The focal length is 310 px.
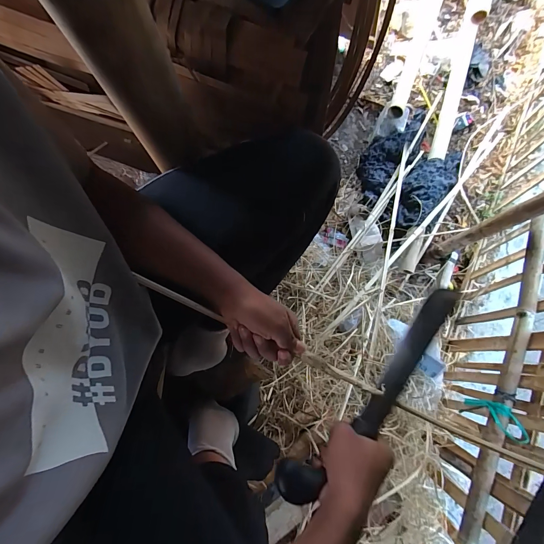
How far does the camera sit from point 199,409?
669 mm

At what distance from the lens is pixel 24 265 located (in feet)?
0.764

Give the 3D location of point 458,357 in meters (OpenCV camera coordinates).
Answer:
(0.698, 0.321, 1.169)

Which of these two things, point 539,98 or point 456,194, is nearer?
point 456,194

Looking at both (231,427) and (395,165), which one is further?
(395,165)

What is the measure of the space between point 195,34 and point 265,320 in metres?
0.398

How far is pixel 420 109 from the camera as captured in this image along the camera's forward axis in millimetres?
1456

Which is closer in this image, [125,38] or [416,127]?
[125,38]

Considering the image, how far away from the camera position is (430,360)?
3.352 ft

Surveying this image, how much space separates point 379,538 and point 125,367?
77.3cm

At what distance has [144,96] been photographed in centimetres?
34.7

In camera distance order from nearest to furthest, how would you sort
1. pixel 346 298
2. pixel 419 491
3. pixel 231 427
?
pixel 231 427 < pixel 419 491 < pixel 346 298

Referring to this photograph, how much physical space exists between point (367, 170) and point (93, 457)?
1.333 meters

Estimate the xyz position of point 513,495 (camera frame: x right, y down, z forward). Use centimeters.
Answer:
(48.4, 44.7, 62.6)

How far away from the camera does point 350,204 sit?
131.3 cm

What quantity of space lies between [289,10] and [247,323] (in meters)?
0.391

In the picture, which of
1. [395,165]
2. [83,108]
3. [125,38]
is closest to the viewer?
[125,38]

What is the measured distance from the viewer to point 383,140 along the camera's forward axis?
4.274 ft

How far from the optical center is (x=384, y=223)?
4.105 ft

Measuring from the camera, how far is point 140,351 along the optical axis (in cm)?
37.8

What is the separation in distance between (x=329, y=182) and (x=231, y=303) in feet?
0.750

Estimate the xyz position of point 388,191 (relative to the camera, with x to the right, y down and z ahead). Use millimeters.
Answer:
(478, -330, 1286)

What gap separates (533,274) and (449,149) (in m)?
0.823
